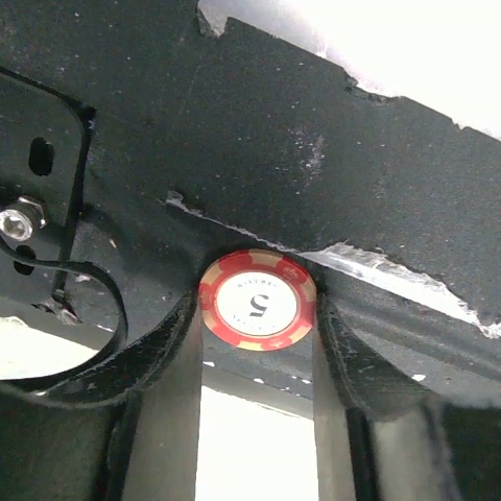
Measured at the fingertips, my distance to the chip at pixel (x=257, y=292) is 1.2 cm.
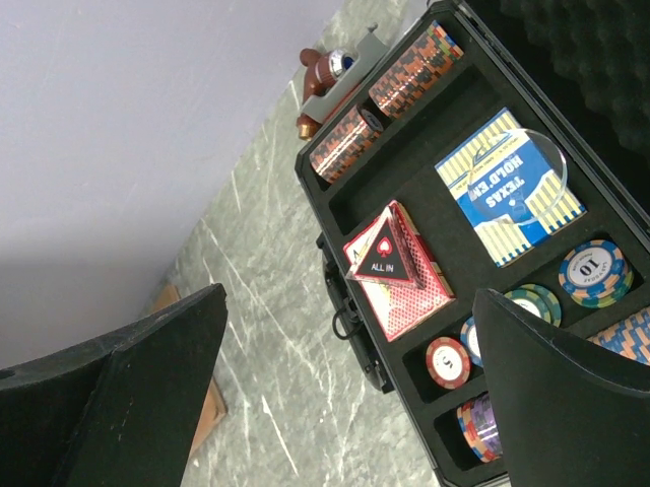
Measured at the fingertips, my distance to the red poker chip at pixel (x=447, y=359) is 21.5 cm.
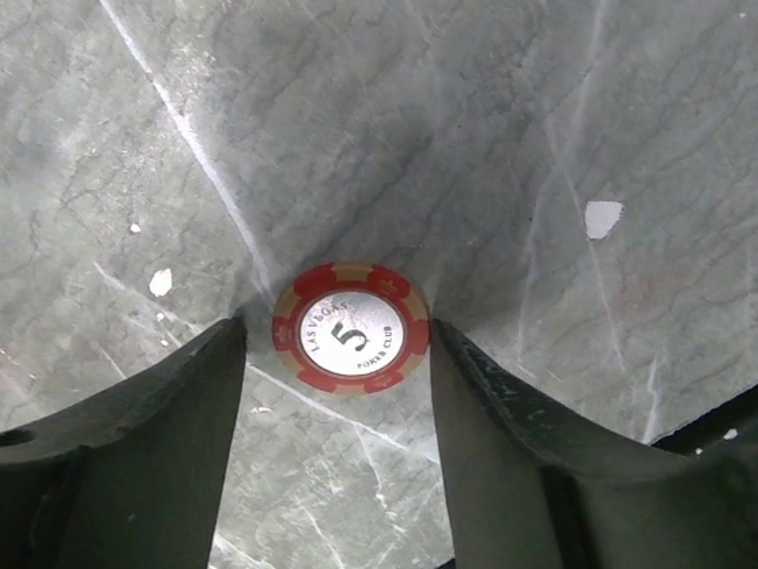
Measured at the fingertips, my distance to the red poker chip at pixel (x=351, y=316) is 0.7 cm.
